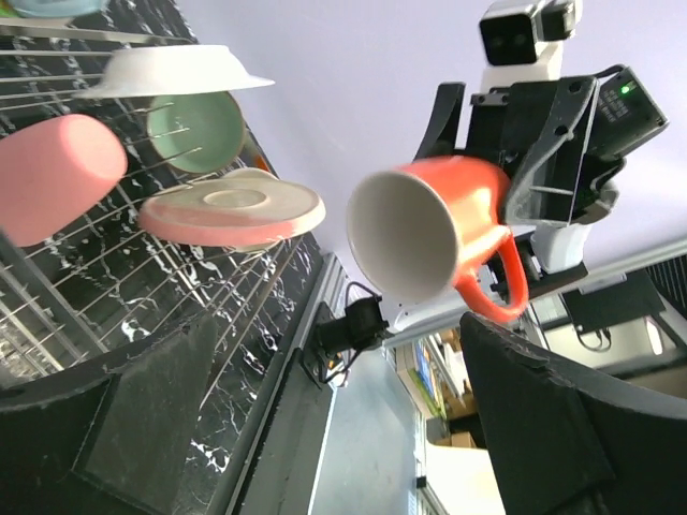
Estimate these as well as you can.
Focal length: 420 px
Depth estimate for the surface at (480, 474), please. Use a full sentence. The depth at the surface at (480, 474) is 221.1 cm.
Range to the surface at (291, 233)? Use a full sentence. The distance from the camera to the surface at (291, 233) comes out to 41.9 cm.
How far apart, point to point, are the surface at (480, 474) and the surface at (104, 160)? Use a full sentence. The surface at (104, 160) lies at a distance from the surface at (480, 474) of about 243.0 cm.
